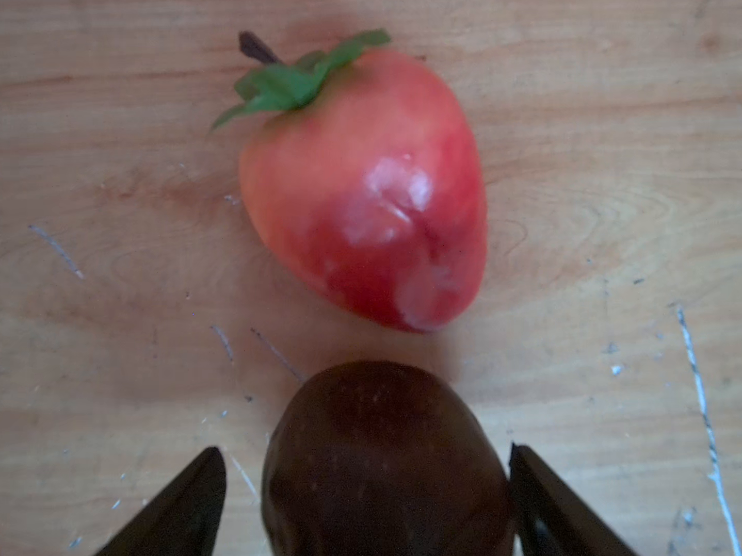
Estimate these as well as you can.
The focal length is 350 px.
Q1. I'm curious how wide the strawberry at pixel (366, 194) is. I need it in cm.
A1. 5.3 cm

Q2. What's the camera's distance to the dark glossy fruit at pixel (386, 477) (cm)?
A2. 6.8 cm

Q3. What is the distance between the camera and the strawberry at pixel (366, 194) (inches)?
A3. 2.9 in

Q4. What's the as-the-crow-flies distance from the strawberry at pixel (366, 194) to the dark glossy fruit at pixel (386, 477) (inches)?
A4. 2.1 in

